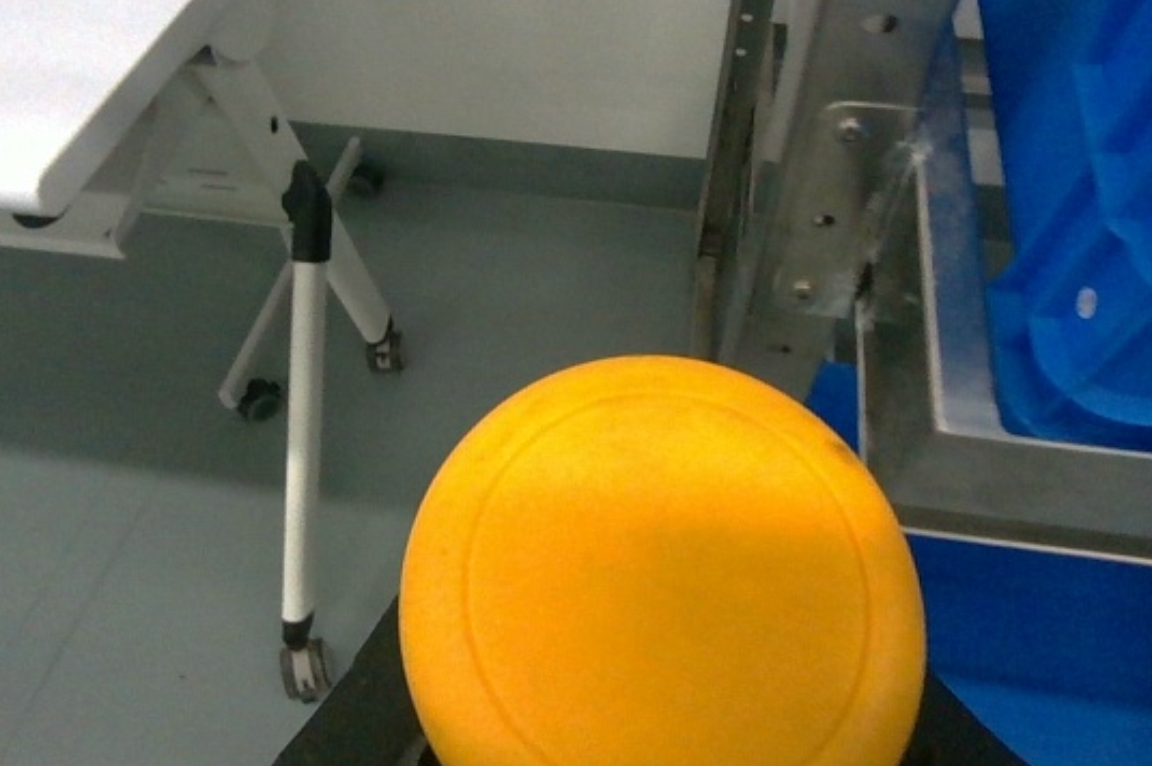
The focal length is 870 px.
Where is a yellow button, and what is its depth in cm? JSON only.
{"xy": [666, 590], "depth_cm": 6.4}
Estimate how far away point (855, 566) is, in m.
0.065
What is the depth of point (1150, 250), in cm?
24.3
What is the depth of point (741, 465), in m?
0.068
